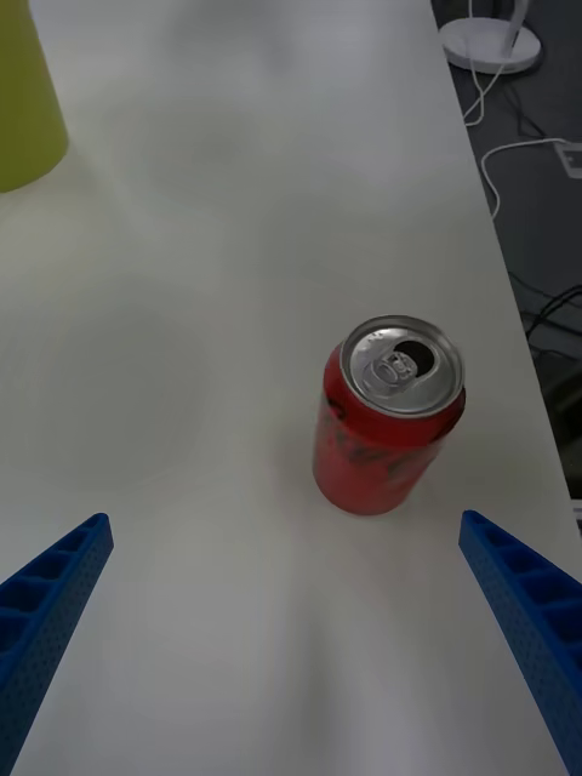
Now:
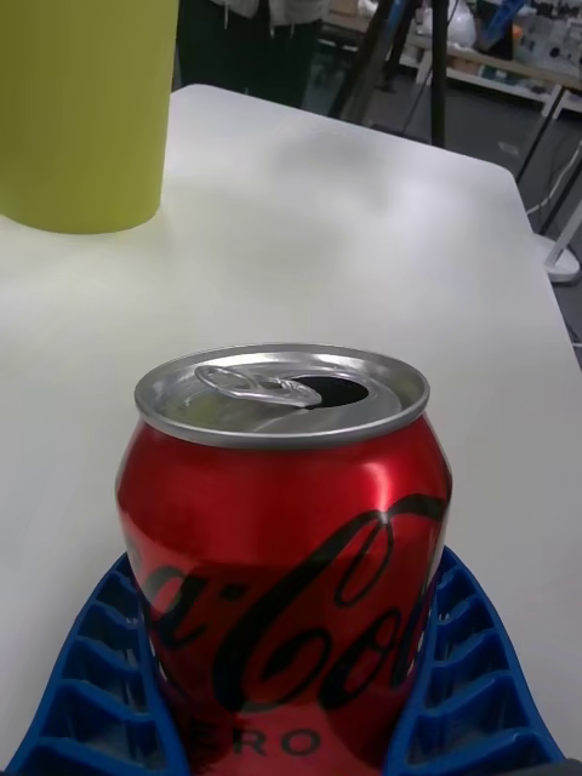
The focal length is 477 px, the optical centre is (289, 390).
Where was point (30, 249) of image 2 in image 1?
out of view
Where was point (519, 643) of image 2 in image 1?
hidden
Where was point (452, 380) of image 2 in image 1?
[368, 239]
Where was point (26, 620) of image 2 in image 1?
[81, 504]
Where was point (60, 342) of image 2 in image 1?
[29, 302]
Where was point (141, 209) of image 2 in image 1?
[52, 150]
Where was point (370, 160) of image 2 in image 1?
[265, 11]
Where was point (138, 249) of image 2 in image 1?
[64, 192]
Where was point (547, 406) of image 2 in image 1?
[453, 240]
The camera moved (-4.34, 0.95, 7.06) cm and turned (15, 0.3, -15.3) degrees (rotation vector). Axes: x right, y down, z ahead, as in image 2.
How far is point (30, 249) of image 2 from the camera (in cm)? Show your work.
Same point in image 1: out of view, so can't triangulate
Depth ≈ 40.8 cm
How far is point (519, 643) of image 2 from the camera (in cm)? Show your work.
Same point in image 1: hidden, so can't triangulate
Depth ≈ 23.8 cm
